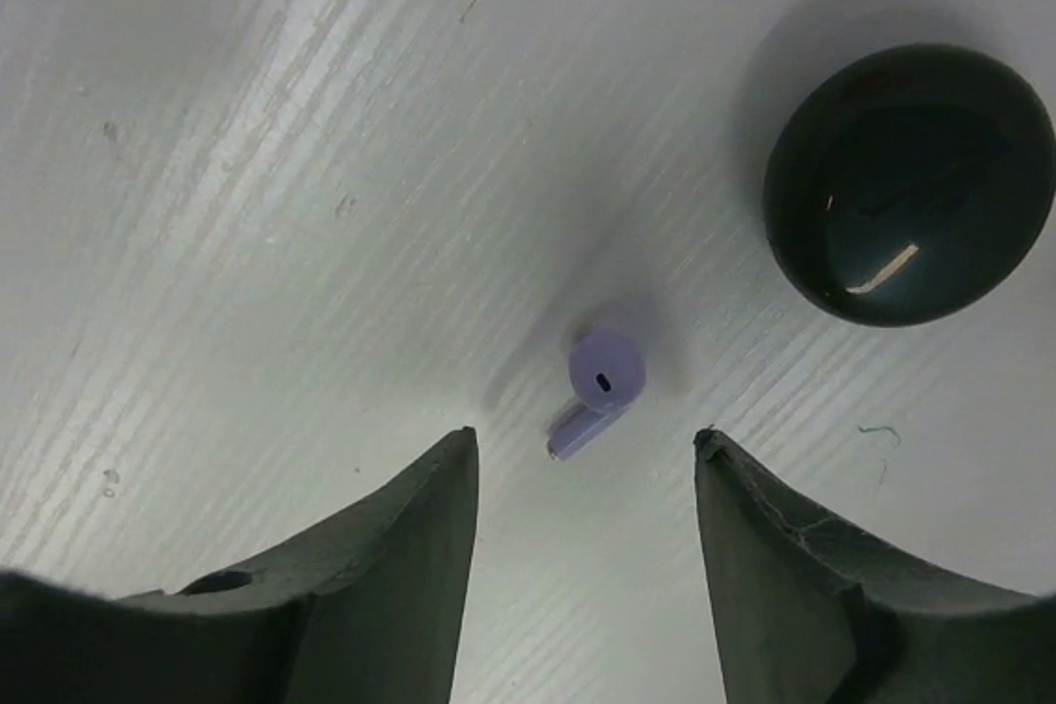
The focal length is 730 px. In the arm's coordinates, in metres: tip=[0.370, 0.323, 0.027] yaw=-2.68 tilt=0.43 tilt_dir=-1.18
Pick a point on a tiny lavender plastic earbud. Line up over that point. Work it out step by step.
Tiny lavender plastic earbud: at (606, 364)
Spot straight below the gripper: (585, 416)
Gap right in the picture ≈ 0.004 m
Gap up in the picture ≈ 0.017 m
Picture right, in the arm's axes = (cos(yaw), sin(yaw)) = (cos(-2.68), sin(-2.68)) = (-0.895, -0.445)
Picture up, in the arm's axes = (-sin(yaw), cos(yaw)) = (0.445, -0.895)
Move = gap right * picture right + gap up * picture up = 0.004 * (-0.895, -0.445) + 0.017 * (0.445, -0.895) = (0.004, -0.017) m
New position = tip + move = (0.370, 0.323) + (0.004, -0.017) = (0.374, 0.306) m
Length of the move = sqrt(0.004^2 + (-0.017)^2) = 0.017 m
Lined up already (within 0.02 m)? 0.017 < 0.02, so yes
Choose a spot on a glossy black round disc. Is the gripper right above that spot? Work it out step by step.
Glossy black round disc: at (913, 174)
Spot straight below the gripper: (585, 416)
Gap right in the picture ≈ 0.053 m
Gap up in the picture ≈ 0.057 m
Picture right, in the arm's axes = (cos(yaw), sin(yaw)) = (cos(-2.68), sin(-2.68)) = (-0.895, -0.445)
Picture up, in the arm's axes = (-sin(yaw), cos(yaw)) = (0.445, -0.895)
Move = gap right * picture right + gap up * picture up = 0.053 * (-0.895, -0.445) + 0.057 * (0.445, -0.895) = (-0.022, -0.075) m
New position = tip + move = (0.370, 0.323) + (-0.022, -0.075) = (0.348, 0.248) m
Length of the move = sqrt((-0.022)^2 + (-0.075)^2) = 0.078 m
Lined up (within 0.02 m)? 0.078 >= 0.02, so no
